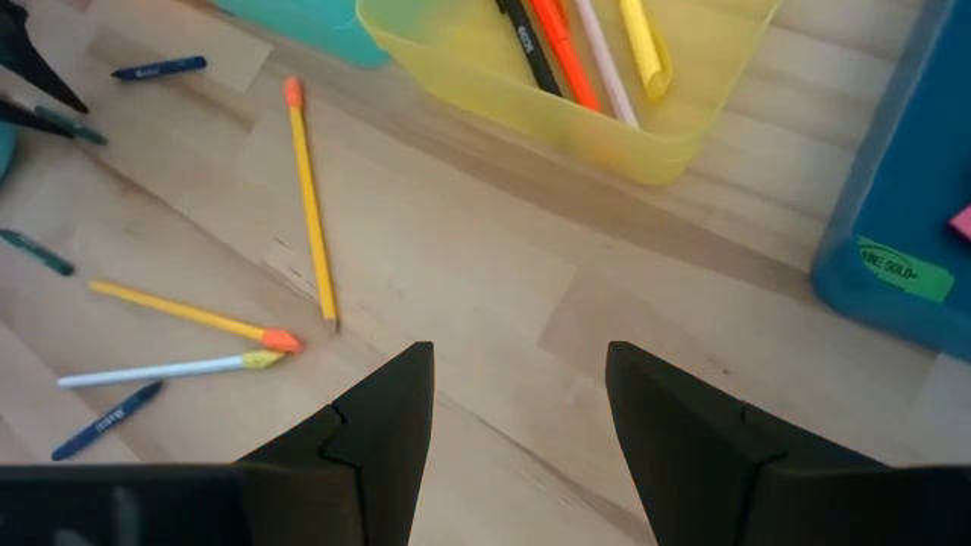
which way from the pen at column 530, row 35 are the jaws in the image, right or left?
=> left
Across the image, toward the pen at column 530, row 35, which way does the dark blue crayon at column 103, row 420 need to go? Left or right?
=> right
Seen from the wrist camera, is moving the pen at column 530, row 35 toward the white pencil at column 167, row 369 a move to the right or to the left?
=> left
If we drive the gripper forward 20 centimetres, do the fingertips stop short of the point where they'd be even with the dark blue crayon at column 103, row 420? True or false?
=> false
In the image, does the white pencil at column 167, row 369 appear up or down from the pen at column 530, row 35?
=> down
